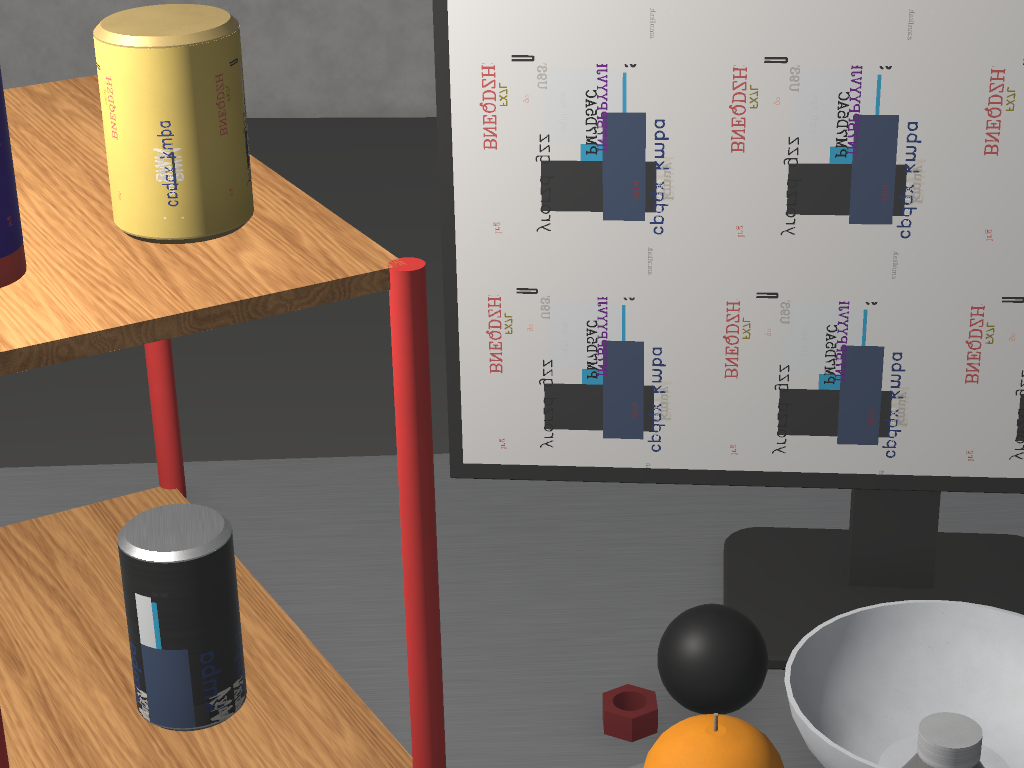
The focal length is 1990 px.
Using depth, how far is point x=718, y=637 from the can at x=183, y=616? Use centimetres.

Around 31.2 centimeters

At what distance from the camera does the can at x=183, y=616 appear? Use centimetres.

Around 114.3 centimeters

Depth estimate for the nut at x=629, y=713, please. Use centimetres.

Around 117.8 centimeters

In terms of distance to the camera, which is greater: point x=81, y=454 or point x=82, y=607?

Point x=81, y=454

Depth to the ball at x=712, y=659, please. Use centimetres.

Around 116.7 centimeters

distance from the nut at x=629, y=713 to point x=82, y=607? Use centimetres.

Around 38.0 centimeters

